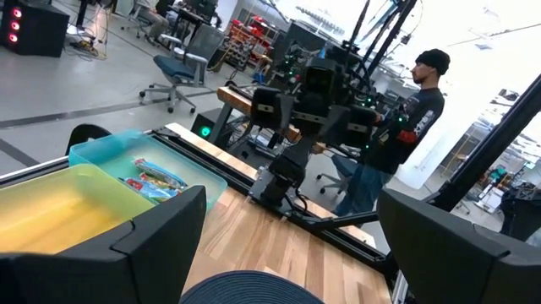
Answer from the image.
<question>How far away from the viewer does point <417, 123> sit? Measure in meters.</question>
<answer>About 1.94 m</answer>
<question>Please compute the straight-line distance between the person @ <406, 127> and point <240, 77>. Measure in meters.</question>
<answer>About 3.48 m</answer>
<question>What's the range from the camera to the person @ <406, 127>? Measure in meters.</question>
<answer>About 1.95 m</answer>
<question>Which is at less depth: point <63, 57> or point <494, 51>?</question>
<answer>Point <63, 57></answer>
